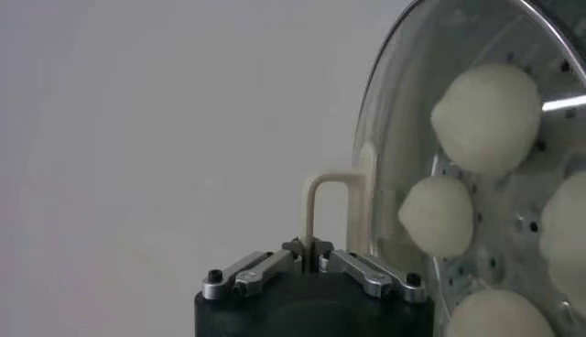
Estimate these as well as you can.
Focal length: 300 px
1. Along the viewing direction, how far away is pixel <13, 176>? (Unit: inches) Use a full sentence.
Pixel <13, 176> appears at a camera distance of 19.8 inches.
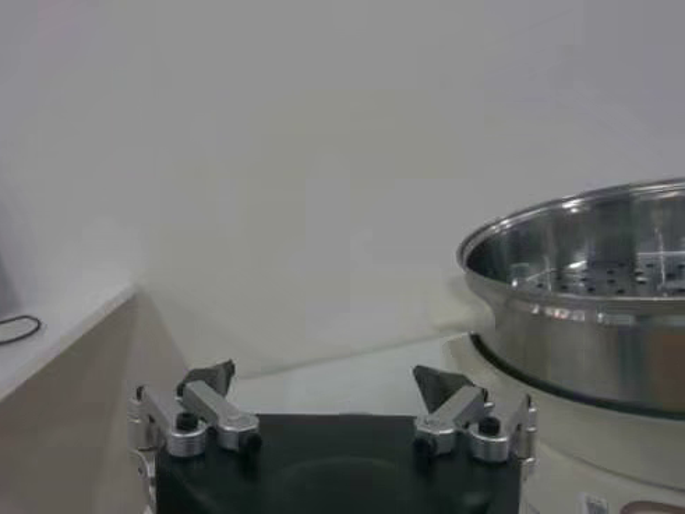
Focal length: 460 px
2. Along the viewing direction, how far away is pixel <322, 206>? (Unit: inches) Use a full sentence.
Pixel <322, 206> appears at a camera distance of 27.4 inches.
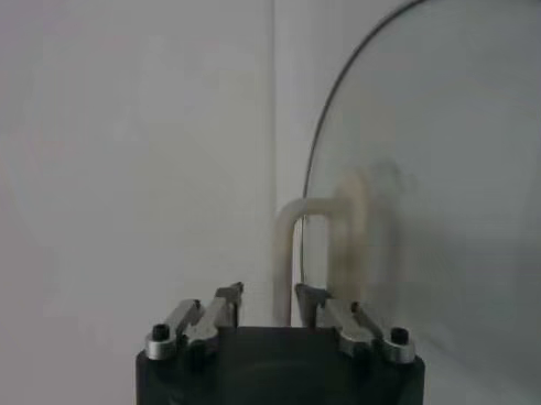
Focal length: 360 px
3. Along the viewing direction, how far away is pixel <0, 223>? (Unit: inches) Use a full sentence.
Pixel <0, 223> appears at a camera distance of 15.9 inches.
